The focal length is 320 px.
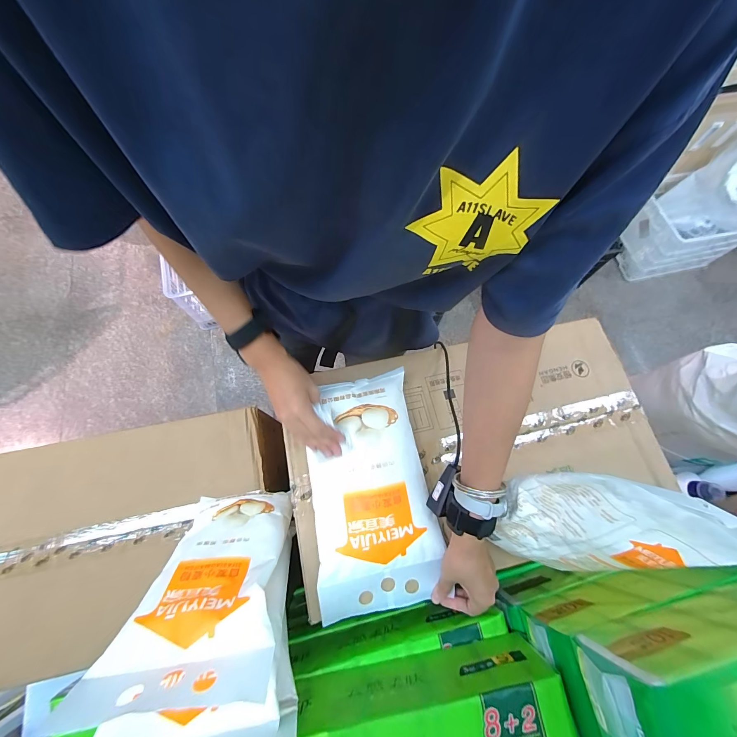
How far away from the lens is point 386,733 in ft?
0.976

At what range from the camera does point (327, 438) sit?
436 mm

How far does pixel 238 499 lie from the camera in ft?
1.732

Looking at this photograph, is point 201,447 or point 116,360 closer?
point 201,447

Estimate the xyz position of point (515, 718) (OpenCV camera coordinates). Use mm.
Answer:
(140, 333, 304)

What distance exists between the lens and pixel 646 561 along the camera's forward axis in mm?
321

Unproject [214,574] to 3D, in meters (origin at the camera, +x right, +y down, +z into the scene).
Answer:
(-0.193, 0.257, 0.399)

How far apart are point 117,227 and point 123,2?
20.0 cm

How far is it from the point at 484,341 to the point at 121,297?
1659mm

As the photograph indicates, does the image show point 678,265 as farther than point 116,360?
Yes

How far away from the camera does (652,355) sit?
1.411 metres

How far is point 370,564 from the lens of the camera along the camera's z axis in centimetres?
42.9

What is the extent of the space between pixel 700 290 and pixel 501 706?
6.380ft

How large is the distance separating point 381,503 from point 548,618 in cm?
22.5

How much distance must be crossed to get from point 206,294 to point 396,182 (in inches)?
11.14

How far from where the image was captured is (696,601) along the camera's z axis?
34.2 centimetres

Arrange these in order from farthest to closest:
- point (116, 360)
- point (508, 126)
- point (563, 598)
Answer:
point (116, 360) > point (563, 598) > point (508, 126)

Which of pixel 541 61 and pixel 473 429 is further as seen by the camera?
pixel 473 429

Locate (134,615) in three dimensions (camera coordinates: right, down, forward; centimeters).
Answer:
(-26.2, 27.7, 35.8)

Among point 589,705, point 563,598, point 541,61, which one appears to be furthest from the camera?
point 563,598

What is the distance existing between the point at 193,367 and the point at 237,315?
1.110 meters

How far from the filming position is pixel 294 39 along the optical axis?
0.451 ft

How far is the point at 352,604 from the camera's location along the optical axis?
1.396 ft
